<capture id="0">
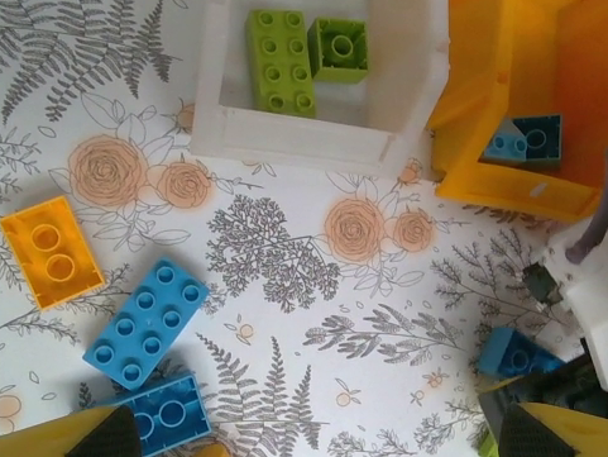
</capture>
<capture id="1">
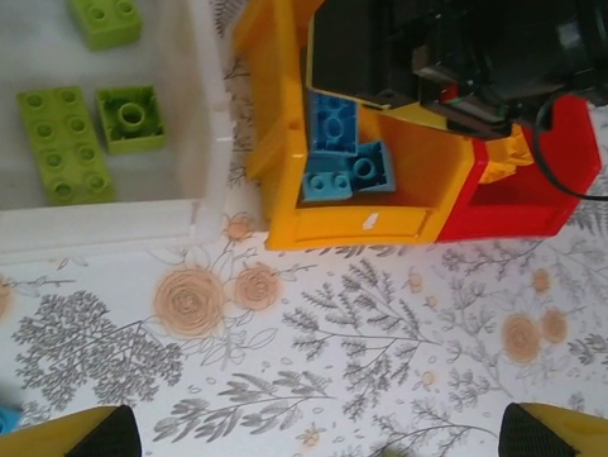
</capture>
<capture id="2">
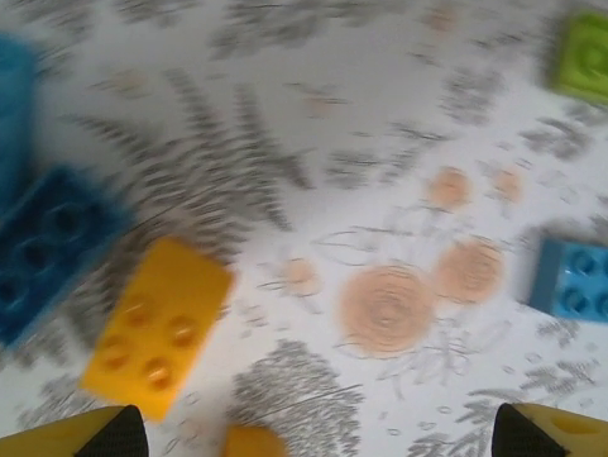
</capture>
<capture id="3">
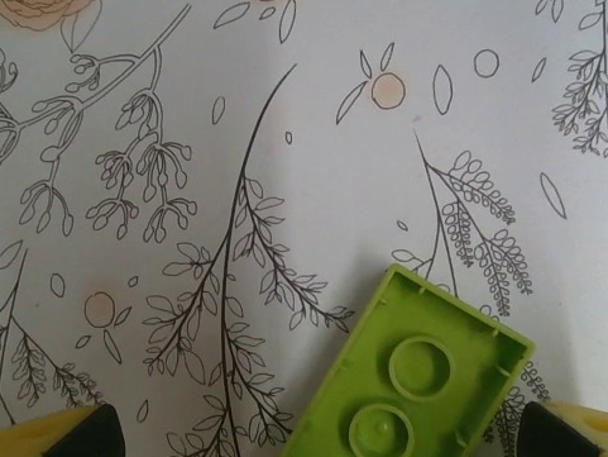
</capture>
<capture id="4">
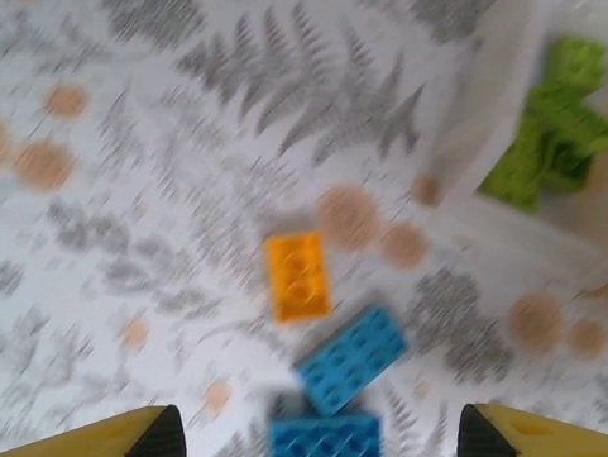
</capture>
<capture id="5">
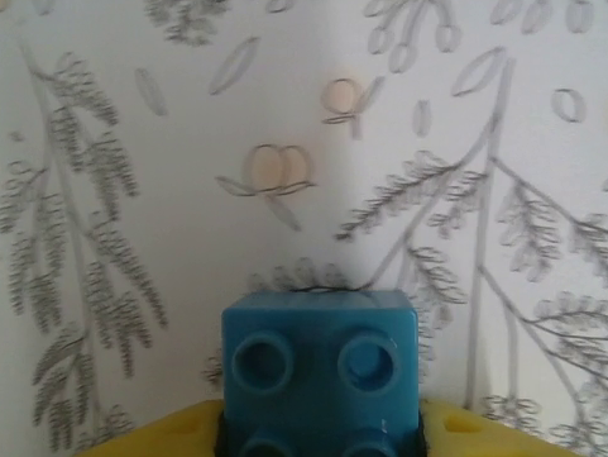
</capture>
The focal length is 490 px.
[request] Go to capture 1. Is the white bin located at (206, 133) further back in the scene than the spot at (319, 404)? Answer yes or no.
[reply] No.
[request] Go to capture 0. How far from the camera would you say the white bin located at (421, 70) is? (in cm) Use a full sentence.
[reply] The estimated depth of the white bin located at (421, 70) from the camera is 25.4 cm.
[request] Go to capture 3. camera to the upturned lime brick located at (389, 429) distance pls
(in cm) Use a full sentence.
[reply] The camera sees the upturned lime brick located at (389, 429) at a depth of 10.0 cm.
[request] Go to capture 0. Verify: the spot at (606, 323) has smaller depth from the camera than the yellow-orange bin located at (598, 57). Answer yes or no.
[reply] Yes.
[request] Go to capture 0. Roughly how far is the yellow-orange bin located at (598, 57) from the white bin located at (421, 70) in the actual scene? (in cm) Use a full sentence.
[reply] distance from the yellow-orange bin located at (598, 57) to the white bin located at (421, 70) is roughly 16.6 cm
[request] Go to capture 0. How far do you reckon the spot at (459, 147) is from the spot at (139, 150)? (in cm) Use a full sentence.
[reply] From the spot at (459, 147) to the spot at (139, 150) it is 18.2 cm.
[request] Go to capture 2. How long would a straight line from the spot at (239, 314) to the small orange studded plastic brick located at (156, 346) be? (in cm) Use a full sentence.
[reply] The estimated distance from the small orange studded plastic brick located at (156, 346) to the spot at (239, 314) is 4.7 cm.
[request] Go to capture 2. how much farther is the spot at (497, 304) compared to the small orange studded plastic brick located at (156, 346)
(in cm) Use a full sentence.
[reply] Subtracting the depth of the small orange studded plastic brick located at (156, 346) from that of the spot at (497, 304) gives 5.4 cm.
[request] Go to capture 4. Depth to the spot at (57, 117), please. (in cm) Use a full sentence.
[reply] The z-distance from the camera to the spot at (57, 117) is 28.0 cm.
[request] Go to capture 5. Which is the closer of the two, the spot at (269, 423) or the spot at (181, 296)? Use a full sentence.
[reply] Between the spot at (269, 423) and the spot at (181, 296), the one closer to the camera is the spot at (269, 423).
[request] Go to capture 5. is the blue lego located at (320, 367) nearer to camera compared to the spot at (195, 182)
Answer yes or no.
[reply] Yes.
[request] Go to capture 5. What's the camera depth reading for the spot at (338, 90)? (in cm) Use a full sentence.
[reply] The spot at (338, 90) lies at roughly 9.7 cm from the camera.
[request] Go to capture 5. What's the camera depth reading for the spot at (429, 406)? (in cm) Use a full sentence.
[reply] The photo places the spot at (429, 406) at a depth of 8.4 cm.
